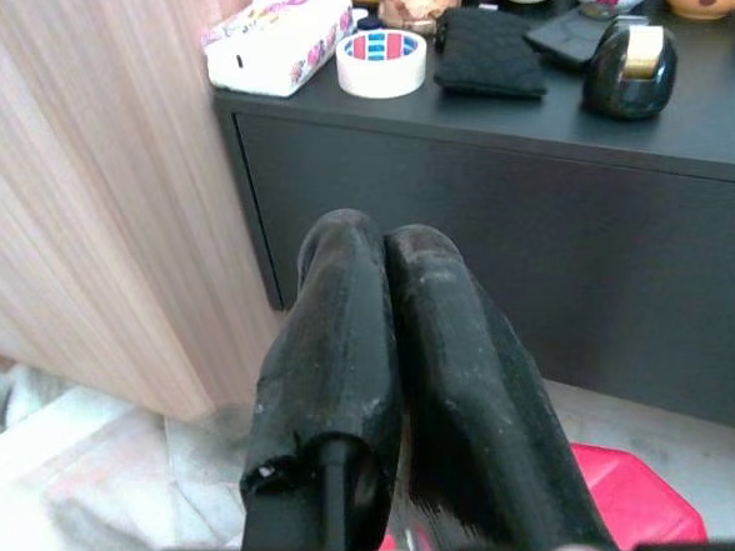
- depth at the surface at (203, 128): 0.527 m
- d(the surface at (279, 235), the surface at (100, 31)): 0.298 m
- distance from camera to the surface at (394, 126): 0.469 m
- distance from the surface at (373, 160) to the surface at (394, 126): 0.046 m
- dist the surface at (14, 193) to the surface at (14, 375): 0.670 m
